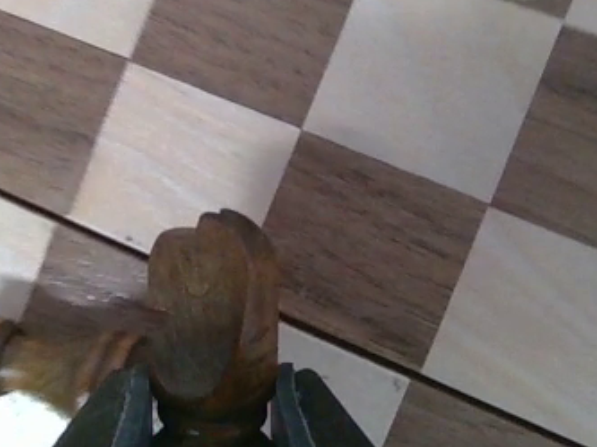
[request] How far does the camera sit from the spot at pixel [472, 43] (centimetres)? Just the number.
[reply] 11.0
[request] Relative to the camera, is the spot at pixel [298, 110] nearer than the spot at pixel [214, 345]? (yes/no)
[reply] No
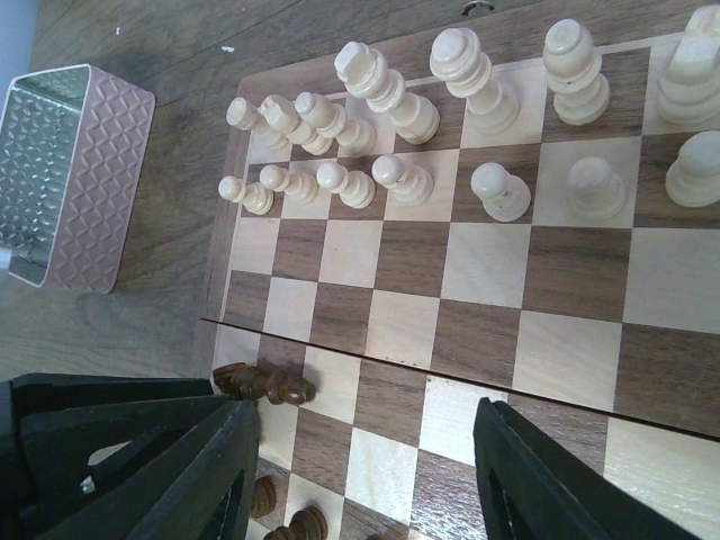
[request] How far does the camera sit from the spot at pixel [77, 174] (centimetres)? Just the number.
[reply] 31.8
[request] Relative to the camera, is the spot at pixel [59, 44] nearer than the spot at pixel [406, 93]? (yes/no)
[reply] No
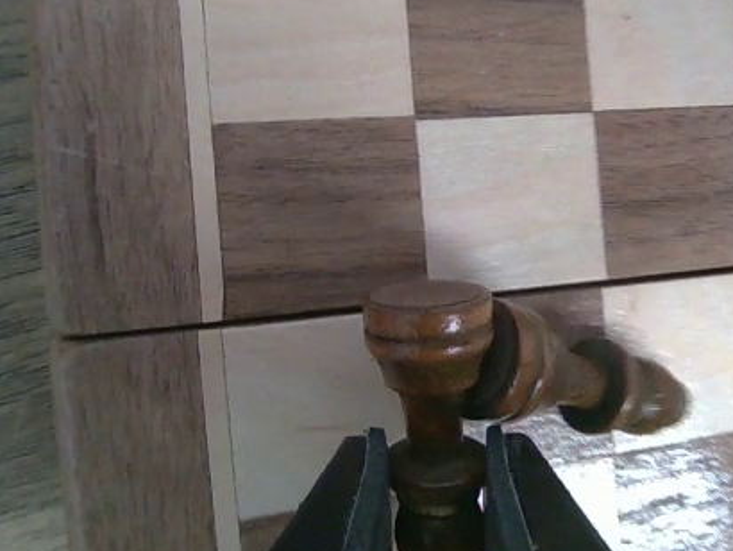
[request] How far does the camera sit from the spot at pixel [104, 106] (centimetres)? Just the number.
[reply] 10.2
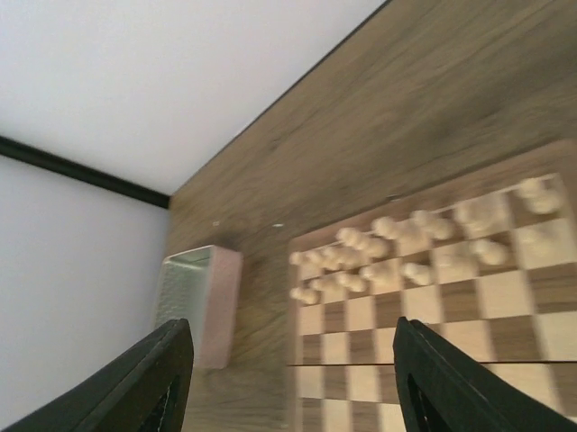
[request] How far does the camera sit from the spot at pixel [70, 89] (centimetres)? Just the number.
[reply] 60.1
